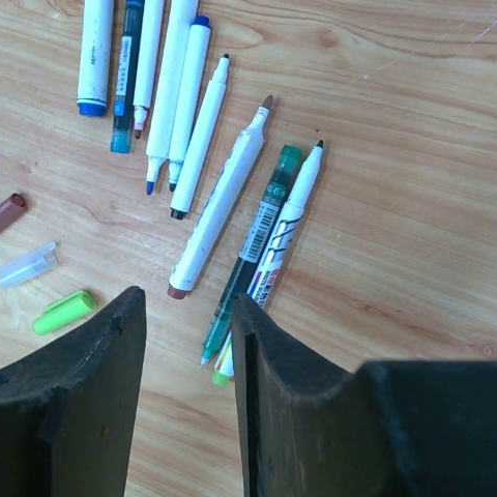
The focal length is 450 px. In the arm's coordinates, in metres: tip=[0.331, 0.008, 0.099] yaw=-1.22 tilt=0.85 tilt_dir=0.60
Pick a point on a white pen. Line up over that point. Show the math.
White pen: pixel (213, 97)
Going straight down, the gripper lands at: (236, 273)
Gap right in the picture ≈ -0.011 m
Gap up in the picture ≈ 0.087 m
Picture right, in the arm's axes = (cos(yaw), sin(yaw)) = (cos(-1.22), sin(-1.22)) = (0.344, -0.939)
Picture up, in the arm's axes = (-sin(yaw), cos(yaw)) = (0.939, 0.344)
Move = gap right × picture right + gap up × picture up = -0.011 × (0.344, -0.939) + 0.087 × (0.939, 0.344) = (0.078, 0.040) m
Goal = tip + move = (0.331, 0.008) + (0.078, 0.040) = (0.409, 0.048) m
Length of the move = √(0.078² + 0.040²) = 0.088 m
Lined up to begin with (within 0.02 m)? 0.088 ≥ 0.02, so no
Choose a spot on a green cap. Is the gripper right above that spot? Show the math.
Green cap: pixel (76, 305)
Going straight down, the gripper lands at: (236, 273)
Gap right in the picture ≈ -0.094 m
Gap up in the picture ≈ -0.021 m
Picture right, in the arm's axes = (cos(yaw), sin(yaw)) = (cos(-1.22), sin(-1.22)) = (0.344, -0.939)
Picture up, in the arm's axes = (-sin(yaw), cos(yaw)) = (0.939, 0.344)
Move = gap right × picture right + gap up × picture up = -0.094 × (0.344, -0.939) + (-0.021) × (0.939, 0.344) = (-0.052, 0.081) m
Goal = tip + move = (0.331, 0.008) + (-0.052, 0.081) = (0.279, 0.089) m
Length of the move = √((-0.052)² + 0.081²) = 0.096 m
Lined up (within 0.02 m)? 0.096 ≥ 0.02, so no
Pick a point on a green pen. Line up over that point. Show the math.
Green pen: pixel (290, 155)
Going straight down, the gripper lands at: (236, 273)
Gap right in the picture ≈ 0.027 m
Gap up in the picture ≈ 0.056 m
Picture right, in the arm's axes = (cos(yaw), sin(yaw)) = (cos(-1.22), sin(-1.22)) = (0.344, -0.939)
Picture up, in the arm's axes = (-sin(yaw), cos(yaw)) = (0.939, 0.344)
Move = gap right × picture right + gap up × picture up = 0.027 × (0.344, -0.939) + 0.056 × (0.939, 0.344) = (0.062, -0.006) m
Goal = tip + move = (0.331, 0.008) + (0.062, -0.006) = (0.393, 0.002) m
Length of the move = √(0.062² + (-0.006)²) = 0.062 m
Lined up to begin with (within 0.02 m)? 0.062 ≥ 0.02, so no
